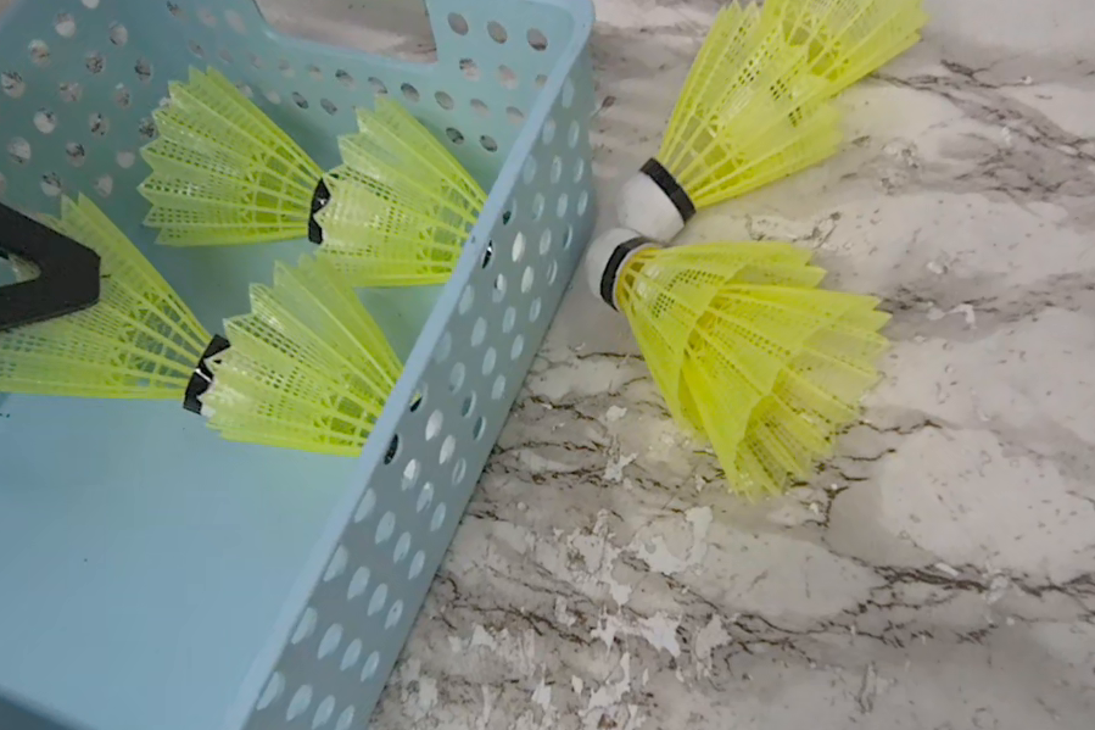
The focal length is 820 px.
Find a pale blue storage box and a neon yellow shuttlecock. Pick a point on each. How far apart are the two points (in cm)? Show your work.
Pale blue storage box: at (3, 642), depth ≈ 27.0 cm
Neon yellow shuttlecock: at (303, 368), depth ≈ 25.3 cm
Difference across the image ≈ 13.4 cm
Depth difference = 27.0 − 25.3 = 1.7 cm
Straight-line distance = √(difference across the image² + depth difference²) = √(13.4² + 1.7²) = 13.5 cm
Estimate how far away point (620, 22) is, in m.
0.364
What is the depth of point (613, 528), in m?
0.265
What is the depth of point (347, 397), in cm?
25.4
